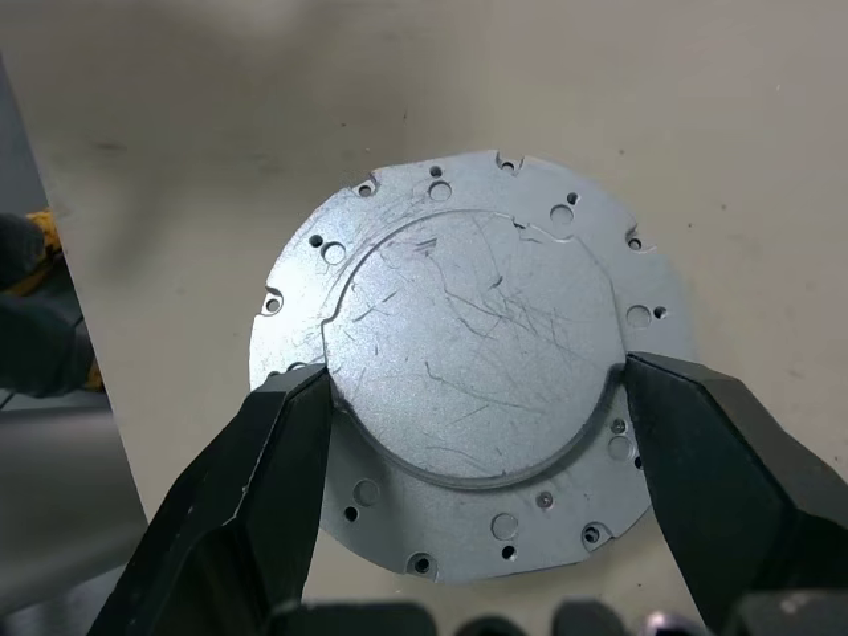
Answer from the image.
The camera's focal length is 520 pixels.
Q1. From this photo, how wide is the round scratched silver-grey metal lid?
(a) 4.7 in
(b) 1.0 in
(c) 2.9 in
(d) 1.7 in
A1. (c)

